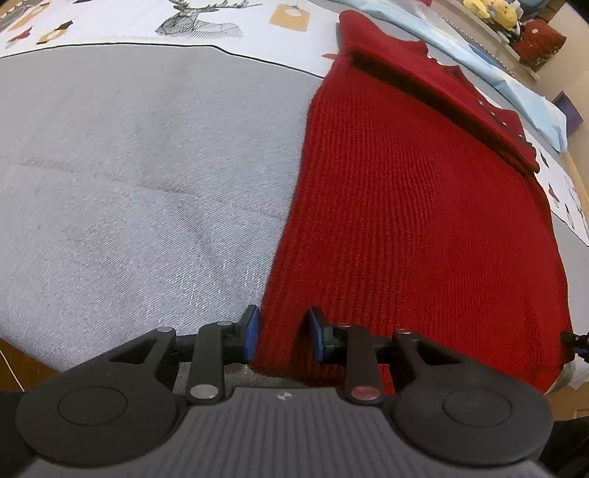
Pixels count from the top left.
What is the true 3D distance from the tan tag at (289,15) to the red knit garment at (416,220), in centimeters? 40.1
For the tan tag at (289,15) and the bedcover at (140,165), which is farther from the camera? tan tag
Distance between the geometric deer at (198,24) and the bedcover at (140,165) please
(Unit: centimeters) 26.1
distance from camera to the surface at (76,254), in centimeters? 14.8
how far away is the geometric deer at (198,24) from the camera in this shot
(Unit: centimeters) 27.3
